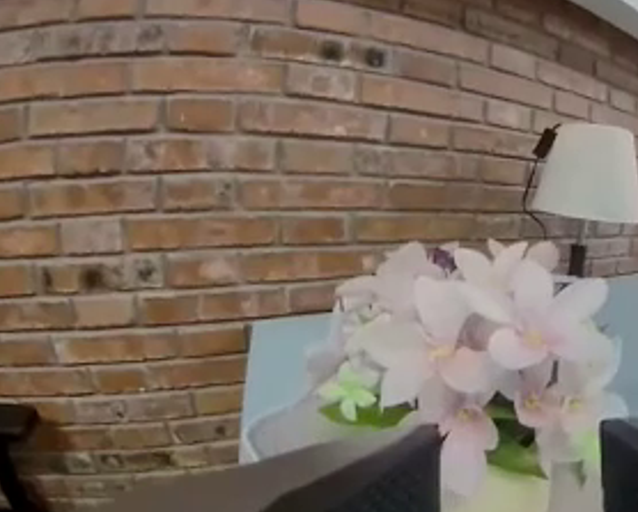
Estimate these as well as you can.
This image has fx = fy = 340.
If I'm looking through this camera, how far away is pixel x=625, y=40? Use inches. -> About 22 in.
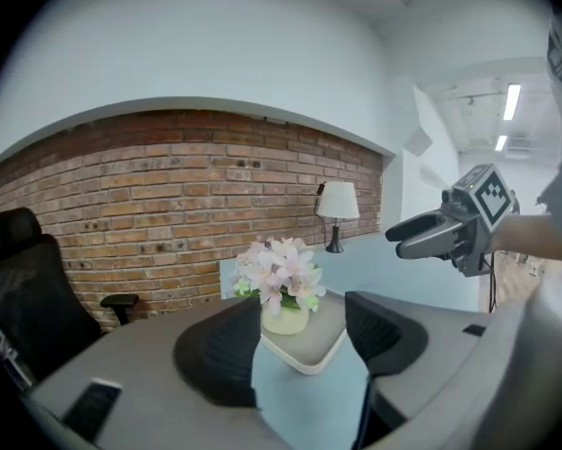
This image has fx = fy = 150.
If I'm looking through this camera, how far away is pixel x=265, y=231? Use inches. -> About 28 in.
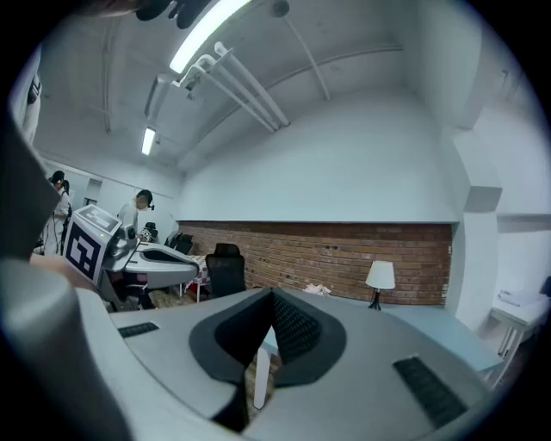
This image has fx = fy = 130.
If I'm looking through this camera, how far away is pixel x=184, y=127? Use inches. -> About 80 in.
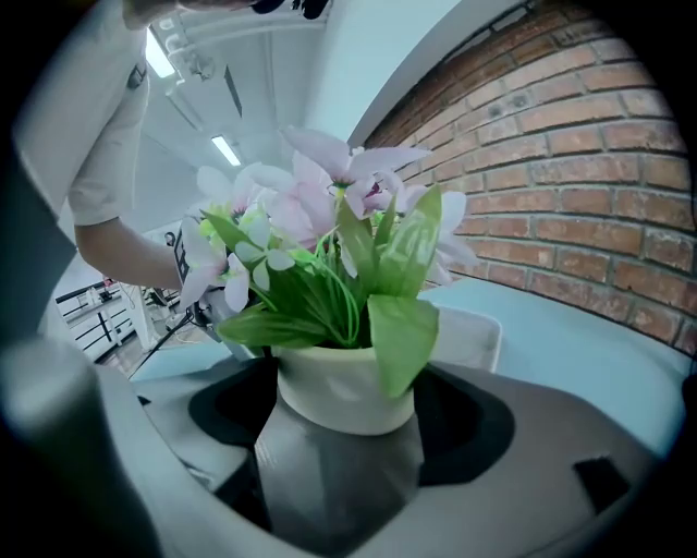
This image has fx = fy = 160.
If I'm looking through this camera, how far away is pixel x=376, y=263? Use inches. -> About 3 in.
